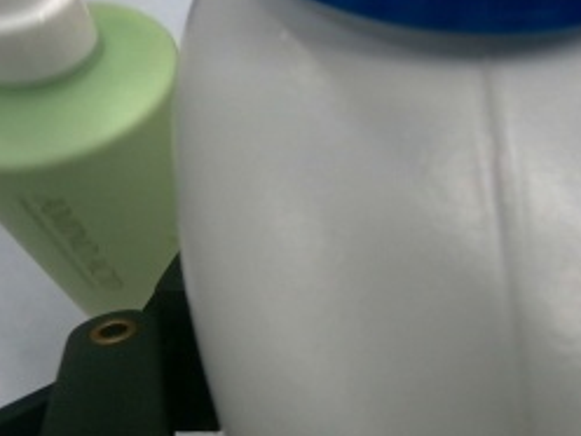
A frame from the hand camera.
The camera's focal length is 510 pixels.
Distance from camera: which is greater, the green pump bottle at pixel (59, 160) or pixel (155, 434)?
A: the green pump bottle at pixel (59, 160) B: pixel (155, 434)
A
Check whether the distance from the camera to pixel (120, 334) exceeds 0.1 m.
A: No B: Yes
A
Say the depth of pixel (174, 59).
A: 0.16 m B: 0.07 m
A
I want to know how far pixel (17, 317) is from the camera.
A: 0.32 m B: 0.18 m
A
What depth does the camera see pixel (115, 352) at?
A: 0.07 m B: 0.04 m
A
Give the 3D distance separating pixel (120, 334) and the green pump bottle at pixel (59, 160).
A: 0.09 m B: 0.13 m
A
